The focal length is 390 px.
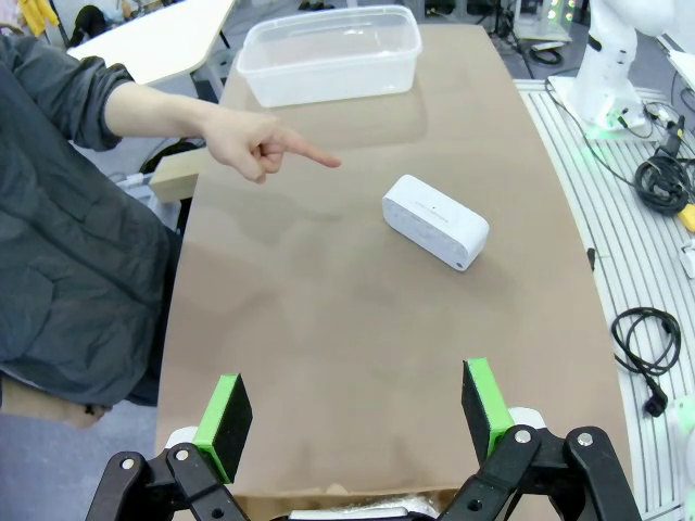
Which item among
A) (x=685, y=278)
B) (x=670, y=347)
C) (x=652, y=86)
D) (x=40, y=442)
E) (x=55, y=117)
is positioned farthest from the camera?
(x=652, y=86)

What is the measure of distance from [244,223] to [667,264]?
78.7 cm

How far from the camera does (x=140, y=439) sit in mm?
1328

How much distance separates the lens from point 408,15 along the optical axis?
2.166 ft

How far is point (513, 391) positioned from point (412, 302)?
6.61 inches

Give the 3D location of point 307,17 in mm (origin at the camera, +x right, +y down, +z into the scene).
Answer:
(-88, -512, 699)

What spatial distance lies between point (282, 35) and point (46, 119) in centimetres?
51.0

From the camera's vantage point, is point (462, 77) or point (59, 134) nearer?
point (59, 134)

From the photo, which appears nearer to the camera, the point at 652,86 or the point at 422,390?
the point at 422,390

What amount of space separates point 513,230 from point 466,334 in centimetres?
17.2

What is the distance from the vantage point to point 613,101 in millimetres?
699

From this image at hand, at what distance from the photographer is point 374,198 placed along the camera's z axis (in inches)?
22.73

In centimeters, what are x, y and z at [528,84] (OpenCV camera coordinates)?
(45.9, -47.2, 87.4)

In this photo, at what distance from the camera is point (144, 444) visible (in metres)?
1.315

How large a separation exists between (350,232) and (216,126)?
0.233m

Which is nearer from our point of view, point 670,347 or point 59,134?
point 59,134

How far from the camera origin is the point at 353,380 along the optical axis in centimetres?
45.5

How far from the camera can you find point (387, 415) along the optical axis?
1.414 feet

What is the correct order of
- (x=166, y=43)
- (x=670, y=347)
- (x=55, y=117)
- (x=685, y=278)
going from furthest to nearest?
(x=166, y=43) → (x=685, y=278) → (x=670, y=347) → (x=55, y=117)

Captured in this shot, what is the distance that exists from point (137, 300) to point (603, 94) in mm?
1036

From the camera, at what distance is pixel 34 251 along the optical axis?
41.2 cm

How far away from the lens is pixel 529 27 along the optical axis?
2.204 metres

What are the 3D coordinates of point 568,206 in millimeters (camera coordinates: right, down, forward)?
(331, -91, 534)
